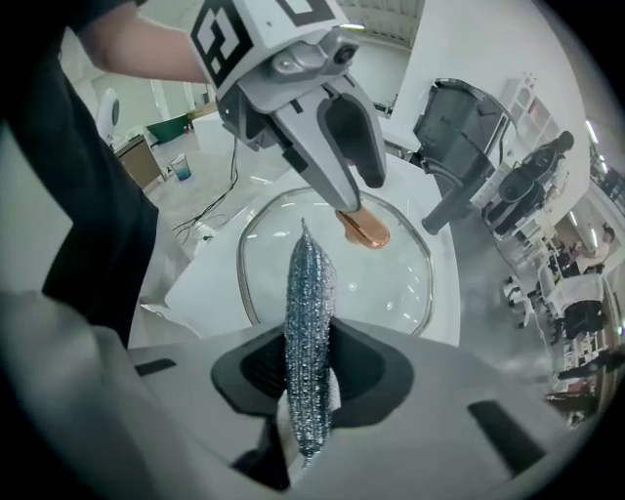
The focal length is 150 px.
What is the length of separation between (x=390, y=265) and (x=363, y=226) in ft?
0.366

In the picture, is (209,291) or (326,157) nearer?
(326,157)

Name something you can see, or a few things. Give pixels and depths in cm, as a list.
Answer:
- scrubber (308, 313): 7.7 cm

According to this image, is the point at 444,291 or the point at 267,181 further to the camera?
the point at 267,181

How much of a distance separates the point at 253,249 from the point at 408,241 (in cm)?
27.8

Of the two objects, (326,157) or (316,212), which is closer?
(326,157)

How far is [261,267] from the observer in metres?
0.201

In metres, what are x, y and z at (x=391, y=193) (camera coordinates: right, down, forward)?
(0.194, -0.130, 0.342)

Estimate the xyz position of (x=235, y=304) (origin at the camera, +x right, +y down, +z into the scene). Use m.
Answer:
(-0.104, 0.078, 0.169)

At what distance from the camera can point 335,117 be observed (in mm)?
117

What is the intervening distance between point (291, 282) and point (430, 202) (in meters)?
0.449

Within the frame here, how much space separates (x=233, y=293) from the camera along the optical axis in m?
0.175

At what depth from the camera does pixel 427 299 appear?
195 millimetres

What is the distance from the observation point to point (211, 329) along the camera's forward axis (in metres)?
0.147

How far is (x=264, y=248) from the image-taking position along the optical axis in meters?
0.218

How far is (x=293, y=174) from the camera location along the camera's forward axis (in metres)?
0.333

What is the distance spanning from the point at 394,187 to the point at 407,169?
0.644 ft

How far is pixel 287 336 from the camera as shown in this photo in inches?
2.89
